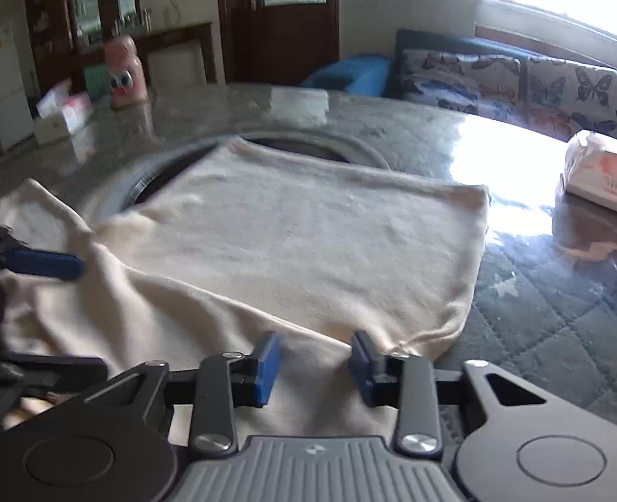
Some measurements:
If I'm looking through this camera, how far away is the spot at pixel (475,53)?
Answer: 142.7cm
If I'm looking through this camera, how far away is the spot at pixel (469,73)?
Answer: 139.6cm
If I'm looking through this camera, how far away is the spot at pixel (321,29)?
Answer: 192.6cm
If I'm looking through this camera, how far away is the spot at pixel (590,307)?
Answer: 18.9cm
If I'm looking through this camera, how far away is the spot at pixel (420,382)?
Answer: 8.2cm
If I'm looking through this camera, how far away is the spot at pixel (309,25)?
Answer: 195.0cm
